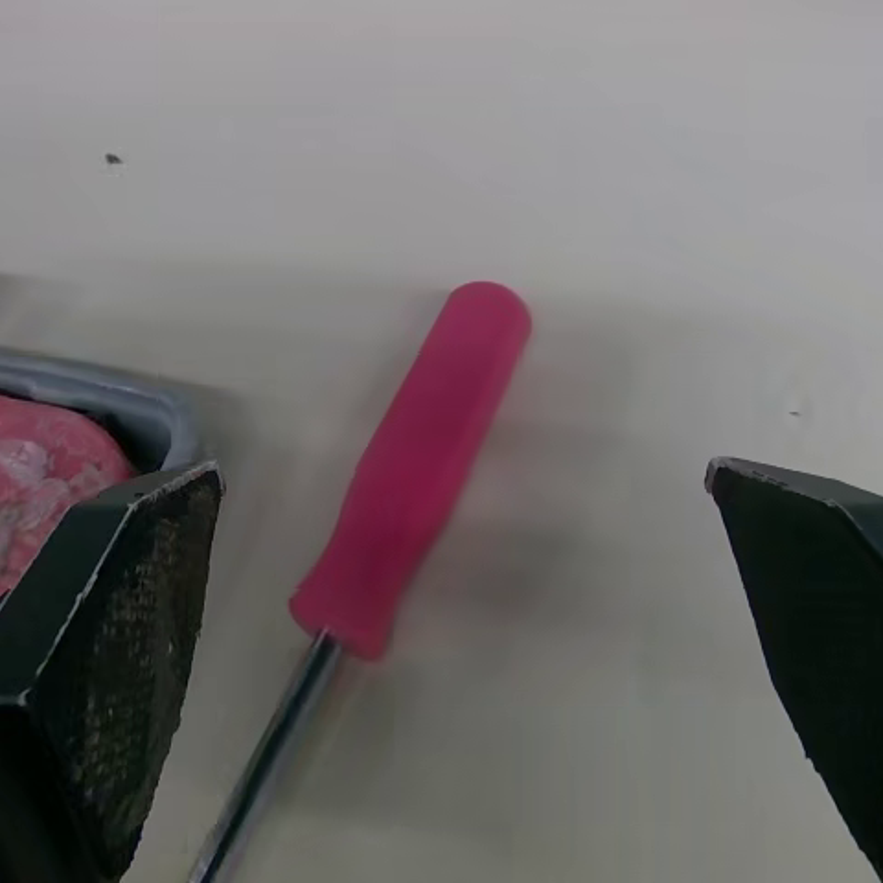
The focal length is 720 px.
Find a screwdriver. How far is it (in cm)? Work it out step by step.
Position in the image: (424, 446)
Opposite edges: (313, 568), (396, 608)
Apparent span = sqrt((396 - 313)^2 + (608 - 568)^2) = 92 px
True span: about 1.7 cm
Distance = focal length * true span / apparent span = 720 * 1.7 / 92 = 13.3 cm
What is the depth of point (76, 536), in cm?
6.7
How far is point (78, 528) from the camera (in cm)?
6.8
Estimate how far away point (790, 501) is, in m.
0.080
